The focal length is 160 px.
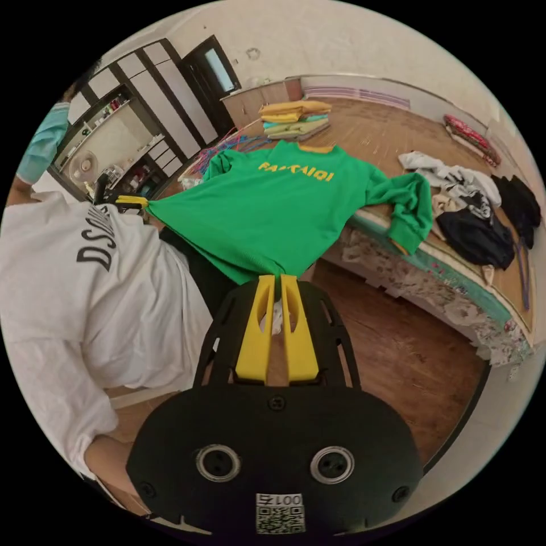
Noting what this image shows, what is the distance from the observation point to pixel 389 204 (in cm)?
34.8

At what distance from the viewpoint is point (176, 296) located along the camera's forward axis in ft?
0.73

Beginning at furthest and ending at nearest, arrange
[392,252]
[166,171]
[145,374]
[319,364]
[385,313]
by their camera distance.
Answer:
1. [166,171]
2. [385,313]
3. [392,252]
4. [145,374]
5. [319,364]

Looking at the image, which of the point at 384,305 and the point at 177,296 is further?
the point at 384,305

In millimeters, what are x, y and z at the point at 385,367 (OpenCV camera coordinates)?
(537, 432, 589)

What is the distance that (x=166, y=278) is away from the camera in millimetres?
218

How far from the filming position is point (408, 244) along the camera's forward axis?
11.64 inches

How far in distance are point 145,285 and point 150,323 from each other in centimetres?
5.4

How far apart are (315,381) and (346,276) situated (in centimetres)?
84.8

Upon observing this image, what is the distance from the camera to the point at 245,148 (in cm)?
69.8

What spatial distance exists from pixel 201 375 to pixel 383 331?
85.8cm

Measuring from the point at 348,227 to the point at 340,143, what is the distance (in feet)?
1.54

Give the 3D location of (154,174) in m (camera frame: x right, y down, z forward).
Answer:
(-2.052, -1.757, 1.923)

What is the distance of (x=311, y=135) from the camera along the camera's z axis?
1.951 feet

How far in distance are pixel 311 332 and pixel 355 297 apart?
80.0cm

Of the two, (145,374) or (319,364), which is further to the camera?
(145,374)

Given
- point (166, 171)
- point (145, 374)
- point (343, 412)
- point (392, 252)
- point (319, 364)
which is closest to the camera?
point (343, 412)

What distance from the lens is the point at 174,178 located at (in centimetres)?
216.5

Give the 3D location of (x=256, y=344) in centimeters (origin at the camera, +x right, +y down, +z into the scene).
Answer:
(-0.8, 3.1, 7.0)

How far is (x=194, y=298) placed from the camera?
24.3 cm

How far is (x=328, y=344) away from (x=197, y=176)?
38.45 inches

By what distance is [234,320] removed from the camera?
8.0 cm
